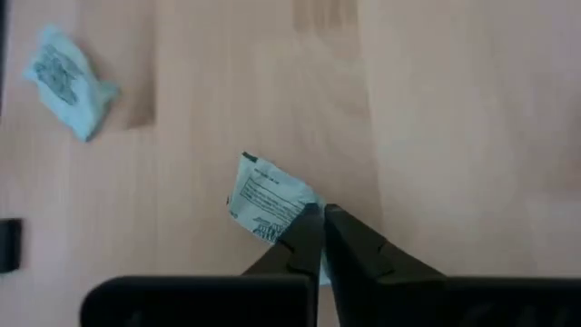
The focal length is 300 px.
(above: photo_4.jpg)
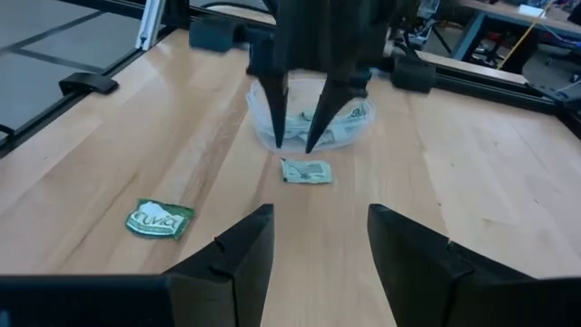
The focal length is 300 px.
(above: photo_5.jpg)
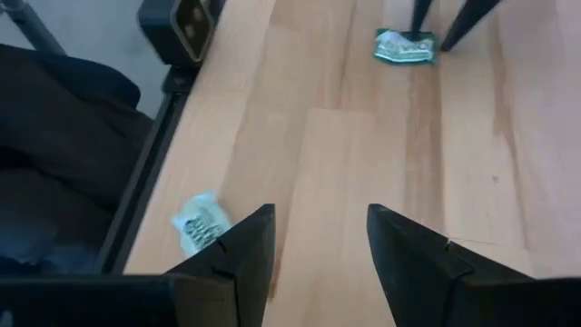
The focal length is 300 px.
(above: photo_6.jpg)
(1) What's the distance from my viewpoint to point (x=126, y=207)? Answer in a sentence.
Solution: Looking through the camera, point (x=126, y=207) is about 19.7 centimetres away.
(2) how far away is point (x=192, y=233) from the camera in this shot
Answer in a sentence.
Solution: Point (x=192, y=233) has a depth from the camera of 18.1 centimetres.
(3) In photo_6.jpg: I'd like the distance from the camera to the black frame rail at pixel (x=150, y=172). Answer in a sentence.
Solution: The picture puts the black frame rail at pixel (x=150, y=172) at a depth of 20.5 centimetres.
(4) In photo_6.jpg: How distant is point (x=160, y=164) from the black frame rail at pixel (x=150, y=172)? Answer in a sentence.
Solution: Point (x=160, y=164) lies at a distance from the black frame rail at pixel (x=150, y=172) of about 0.9 centimetres.
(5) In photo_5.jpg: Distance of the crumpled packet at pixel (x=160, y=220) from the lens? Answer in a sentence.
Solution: The picture puts the crumpled packet at pixel (x=160, y=220) at a depth of 23.7 centimetres.
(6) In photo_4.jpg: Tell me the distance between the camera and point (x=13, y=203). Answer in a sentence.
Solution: The camera is separated from point (x=13, y=203) by 16.3 centimetres.
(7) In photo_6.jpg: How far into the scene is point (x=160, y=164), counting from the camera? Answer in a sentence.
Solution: Point (x=160, y=164) lies at roughly 20.7 centimetres from the camera.
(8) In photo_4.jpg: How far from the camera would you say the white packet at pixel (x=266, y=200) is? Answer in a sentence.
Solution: By my estimate, the white packet at pixel (x=266, y=200) is 11.8 centimetres from the camera.
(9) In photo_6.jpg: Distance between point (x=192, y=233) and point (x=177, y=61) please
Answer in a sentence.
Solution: Going straight from point (x=192, y=233) to point (x=177, y=61) covers 12.6 centimetres.
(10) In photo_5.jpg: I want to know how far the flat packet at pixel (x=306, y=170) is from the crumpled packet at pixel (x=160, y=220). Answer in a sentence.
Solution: Going straight from the flat packet at pixel (x=306, y=170) to the crumpled packet at pixel (x=160, y=220) covers 14.8 centimetres.
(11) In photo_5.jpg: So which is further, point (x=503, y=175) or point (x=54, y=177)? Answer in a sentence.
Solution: Given point (x=503, y=175) and point (x=54, y=177), the farther one from the lens is point (x=503, y=175).
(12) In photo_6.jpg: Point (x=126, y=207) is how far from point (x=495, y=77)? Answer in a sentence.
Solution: Point (x=126, y=207) lies at a distance from point (x=495, y=77) of about 27.7 centimetres.
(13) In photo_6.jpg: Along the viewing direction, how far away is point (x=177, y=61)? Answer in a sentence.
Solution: The z-distance from the camera to point (x=177, y=61) is 21.7 centimetres.
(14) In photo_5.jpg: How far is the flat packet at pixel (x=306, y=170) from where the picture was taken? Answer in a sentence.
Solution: The picture puts the flat packet at pixel (x=306, y=170) at a depth of 31.4 centimetres.
